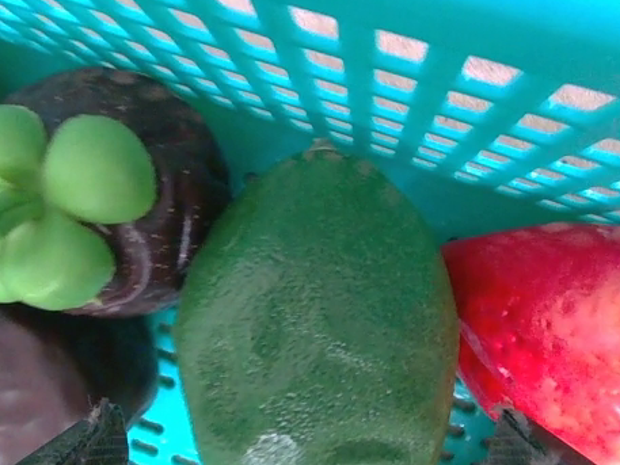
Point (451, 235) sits 144 mm from the camera.
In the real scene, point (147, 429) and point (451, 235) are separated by 119 mm, point to point.
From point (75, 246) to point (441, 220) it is 90 mm.
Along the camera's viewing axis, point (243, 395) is 97 mm out.
